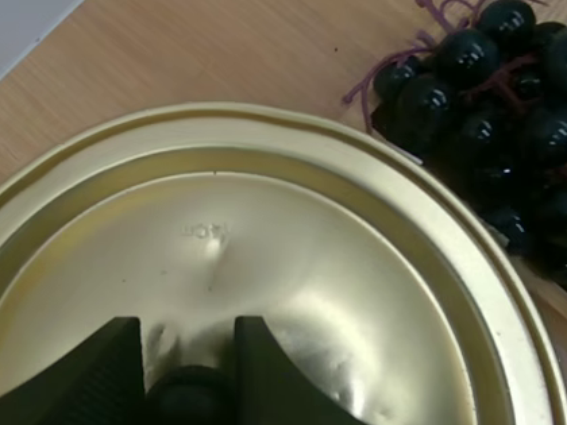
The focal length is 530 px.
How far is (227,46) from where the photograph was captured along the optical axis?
25.5 cm

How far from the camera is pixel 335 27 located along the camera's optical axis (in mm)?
254

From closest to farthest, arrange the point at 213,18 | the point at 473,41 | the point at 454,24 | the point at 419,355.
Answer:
the point at 419,355
the point at 473,41
the point at 454,24
the point at 213,18

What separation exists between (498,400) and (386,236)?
46 millimetres

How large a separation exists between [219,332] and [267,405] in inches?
2.32

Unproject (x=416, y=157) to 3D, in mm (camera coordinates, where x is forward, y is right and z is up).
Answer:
(211, 52, 22)

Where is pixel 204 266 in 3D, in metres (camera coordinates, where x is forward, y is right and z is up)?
(0.140, -0.021, -0.014)

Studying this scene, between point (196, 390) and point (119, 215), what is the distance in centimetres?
5.4

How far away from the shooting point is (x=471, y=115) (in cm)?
19.3

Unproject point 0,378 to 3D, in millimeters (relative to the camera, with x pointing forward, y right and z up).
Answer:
(135, -76, -45)

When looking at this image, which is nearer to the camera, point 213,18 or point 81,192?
point 81,192

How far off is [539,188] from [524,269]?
0.109 ft

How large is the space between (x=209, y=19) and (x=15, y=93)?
105 mm

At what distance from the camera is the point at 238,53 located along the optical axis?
0.833 feet

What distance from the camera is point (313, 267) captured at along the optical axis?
0.458 feet

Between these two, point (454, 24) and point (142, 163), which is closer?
point (142, 163)

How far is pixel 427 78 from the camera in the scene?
19.0cm

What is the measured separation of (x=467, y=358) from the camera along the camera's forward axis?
0.13 meters

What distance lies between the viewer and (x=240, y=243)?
5.55 inches

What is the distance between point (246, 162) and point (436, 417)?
80 mm

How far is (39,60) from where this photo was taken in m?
0.26

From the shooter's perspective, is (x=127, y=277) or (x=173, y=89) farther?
(x=173, y=89)

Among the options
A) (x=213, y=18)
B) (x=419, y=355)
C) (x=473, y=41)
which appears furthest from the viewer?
(x=213, y=18)
